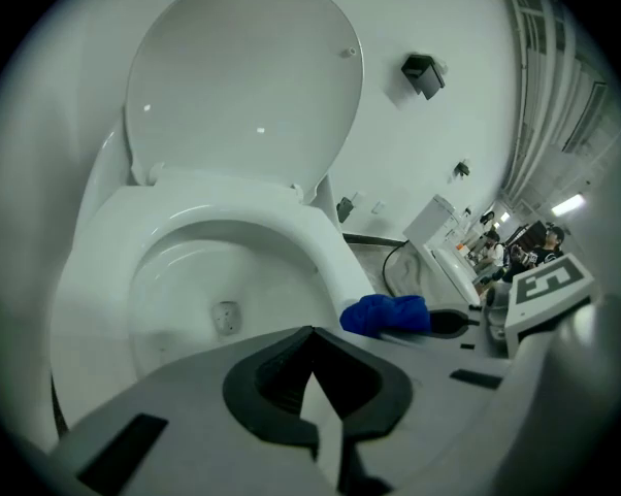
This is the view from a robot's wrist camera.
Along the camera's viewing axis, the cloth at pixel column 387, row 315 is 13.6 centimetres out.
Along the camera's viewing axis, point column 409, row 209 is 113.1 centimetres out.
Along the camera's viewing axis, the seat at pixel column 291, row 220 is 24.4 centimetres out.
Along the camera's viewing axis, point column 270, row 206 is 23.9 centimetres out.
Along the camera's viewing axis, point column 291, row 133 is 23.7 centimetres out.
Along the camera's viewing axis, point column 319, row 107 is 22.4 centimetres out.
